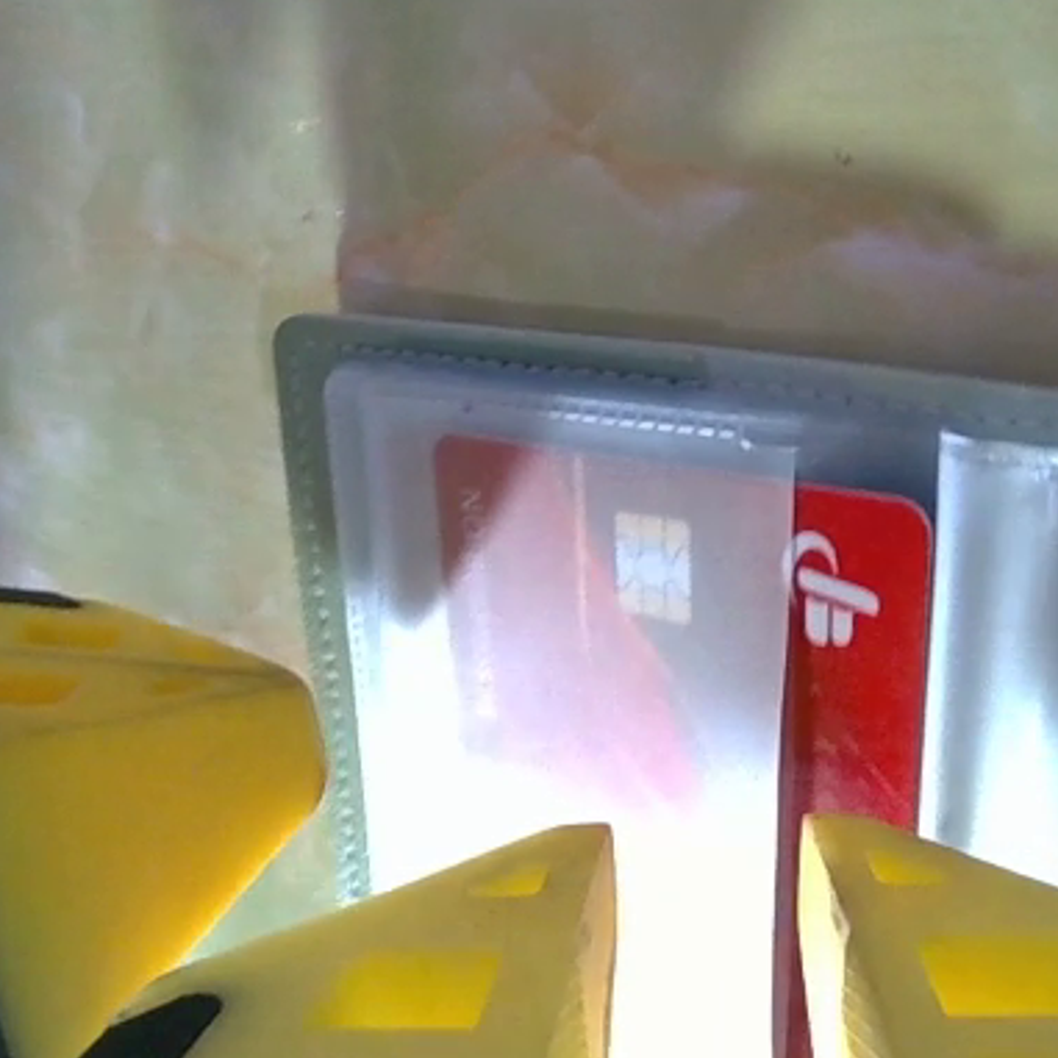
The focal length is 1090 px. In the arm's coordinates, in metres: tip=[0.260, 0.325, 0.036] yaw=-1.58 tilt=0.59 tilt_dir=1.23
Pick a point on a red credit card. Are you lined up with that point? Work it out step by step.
Red credit card: pixel (865, 592)
Spot straight below the gripper: (782, 797)
Gap right in the image: about 0.008 m
Gap up in the image: about 0.022 m
Image right, in the arm's axes = (cos(yaw), sin(yaw)) = (cos(-1.58), sin(-1.58)) = (-0.009, -1.000)
Image up, in the arm's axes = (-sin(yaw), cos(yaw)) = (1.000, -0.009)
Move = gap right * image right + gap up * image up = 0.008 * (-0.009, -1.000) + 0.022 * (1.000, -0.009) = (0.022, -0.008) m
Goal = tip + move = (0.260, 0.325) + (0.022, -0.008) = (0.282, 0.317) m
Distance to move = sqrt(0.022^2 + (-0.008)^2) = 0.023 m
Lined up (within 0.02 m)? 0.023 >= 0.02, so no
